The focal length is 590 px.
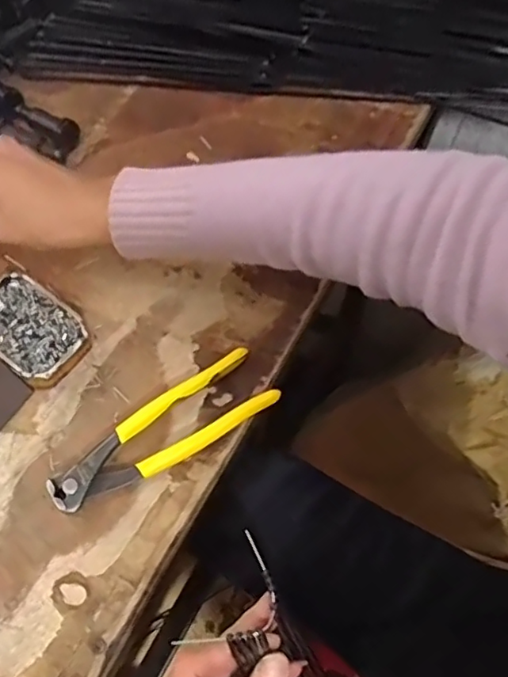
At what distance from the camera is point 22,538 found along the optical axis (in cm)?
36.3

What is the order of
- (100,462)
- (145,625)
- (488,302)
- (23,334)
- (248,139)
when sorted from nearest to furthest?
(488,302), (100,462), (23,334), (248,139), (145,625)

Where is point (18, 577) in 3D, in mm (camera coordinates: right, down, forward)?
(-153, 156, 351)

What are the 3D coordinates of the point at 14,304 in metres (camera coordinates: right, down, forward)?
(-0.179, -0.024, 0.430)

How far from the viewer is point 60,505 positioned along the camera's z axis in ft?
1.19

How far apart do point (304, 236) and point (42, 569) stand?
26.9 centimetres

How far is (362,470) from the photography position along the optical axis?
0.85 meters

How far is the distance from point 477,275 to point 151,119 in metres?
0.32

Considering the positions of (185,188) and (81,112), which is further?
(81,112)

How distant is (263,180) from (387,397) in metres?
0.34

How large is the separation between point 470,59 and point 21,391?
44.7 cm

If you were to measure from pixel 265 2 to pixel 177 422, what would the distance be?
377 mm

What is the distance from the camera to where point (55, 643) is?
33.0 centimetres

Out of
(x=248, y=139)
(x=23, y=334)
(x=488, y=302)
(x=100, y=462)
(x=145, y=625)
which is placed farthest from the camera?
(x=145, y=625)

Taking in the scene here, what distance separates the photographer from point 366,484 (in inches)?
33.43

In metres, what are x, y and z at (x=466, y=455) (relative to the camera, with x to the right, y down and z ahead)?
(0.186, 0.109, 0.552)

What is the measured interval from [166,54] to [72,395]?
329 mm

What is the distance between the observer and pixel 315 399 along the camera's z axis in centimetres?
114.1

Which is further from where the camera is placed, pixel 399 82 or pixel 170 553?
pixel 399 82

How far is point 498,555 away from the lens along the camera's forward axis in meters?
0.58

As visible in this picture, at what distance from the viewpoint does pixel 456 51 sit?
552mm

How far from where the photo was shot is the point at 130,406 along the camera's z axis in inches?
16.31

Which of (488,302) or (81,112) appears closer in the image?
(488,302)
